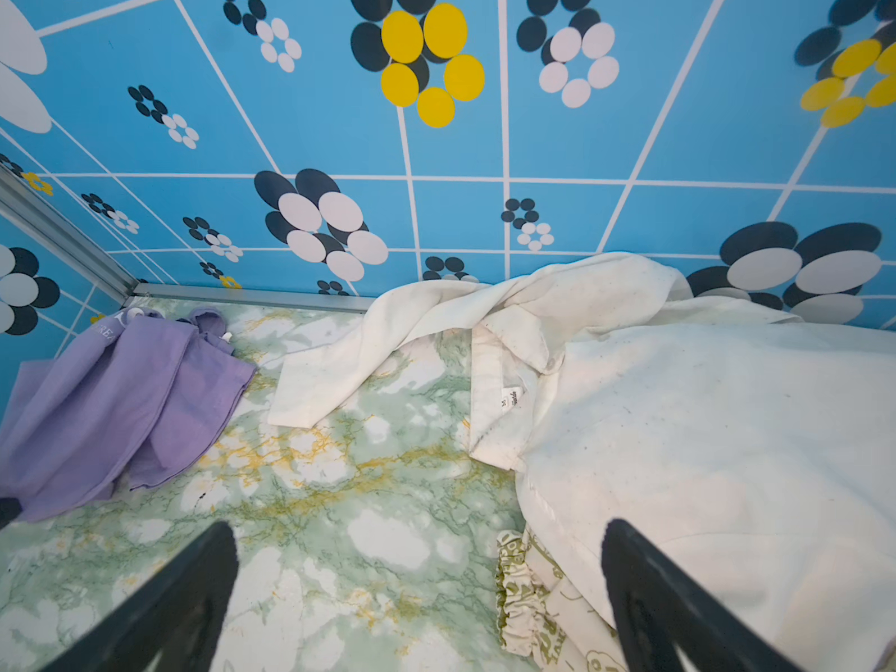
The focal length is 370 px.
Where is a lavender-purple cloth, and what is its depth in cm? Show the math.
Pixel: (133, 401)
Edges: (71, 342), (150, 485)
Size in pixels = √((150 - 71)² + (485 - 342)²) = 163 px
Real size ≈ 18.3 cm
Depth = focal length × real size / size in pixels = 370 × 18.3 / 163 = 41.5 cm
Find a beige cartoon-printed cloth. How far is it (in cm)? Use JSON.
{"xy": [545, 609], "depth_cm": 29.3}
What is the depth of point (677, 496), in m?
0.25
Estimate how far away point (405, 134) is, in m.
0.35
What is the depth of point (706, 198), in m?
0.33
